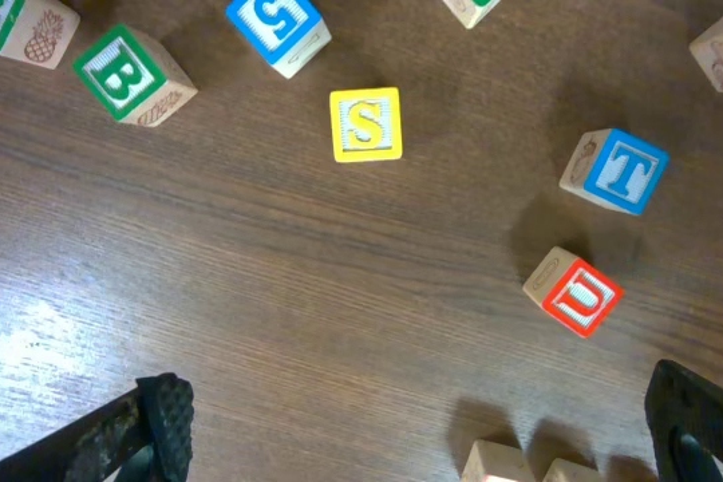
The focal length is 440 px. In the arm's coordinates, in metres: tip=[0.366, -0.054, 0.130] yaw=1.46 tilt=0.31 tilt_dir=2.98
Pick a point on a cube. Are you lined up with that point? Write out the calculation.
Cube: pixel (615, 168)
Where the gripper would land: (400, 267)
Error right in the image ≈ 0.096 m
Error up in the image ≈ 0.053 m
Image right, in the arm's axes = (cos(yaw), sin(yaw)) = (cos(1.46), sin(1.46)) = (0.111, 0.994)
Image up, in the arm's axes = (-sin(yaw), cos(yaw)) = (-0.994, 0.111)
Move = error right * image right + error up * image up = 0.096 * (0.111, 0.994) + 0.053 * (-0.994, 0.111) = (-0.042, 0.101) m
Target = tip + move = (0.366, -0.054) + (-0.042, 0.101) = (0.324, 0.047) m
Distance to move = sqrt((-0.042)^2 + 0.101^2) = 0.109 m
Lined up (within 0.02 m)? 0.109 >= 0.02, so no
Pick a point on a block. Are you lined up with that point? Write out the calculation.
Block: pixel (130, 72)
Where the gripper would land: (400, 267)
Error right in the image ≈ -0.117 m
Error up in the image ≈ 0.091 m
Image right, in the arm's axes = (cos(yaw), sin(yaw)) = (cos(1.46), sin(1.46)) = (0.111, 0.994)
Image up, in the arm's axes = (-sin(yaw), cos(yaw)) = (-0.994, 0.111)
Move = error right * image right + error up * image up = -0.117 * (0.111, 0.994) + 0.091 * (-0.994, 0.111) = (-0.103, -0.106) m
Target = tip + move = (0.366, -0.054) + (-0.103, -0.106) = (0.263, -0.160) m
Distance to move = sqrt((-0.103)^2 + (-0.106)^2) = 0.148 m
Lined up (within 0.02 m)? 0.148 >= 0.02, so no
